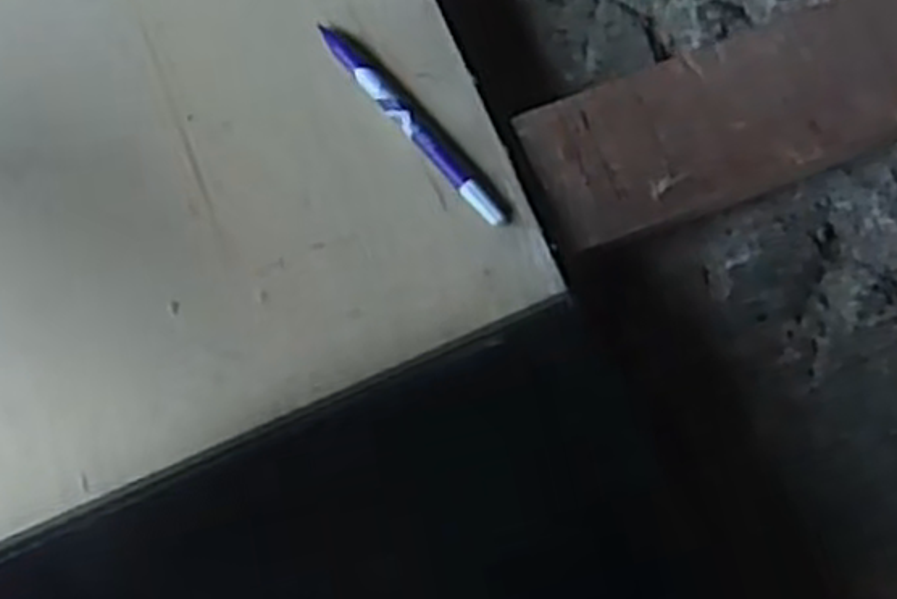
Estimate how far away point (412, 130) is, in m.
0.548
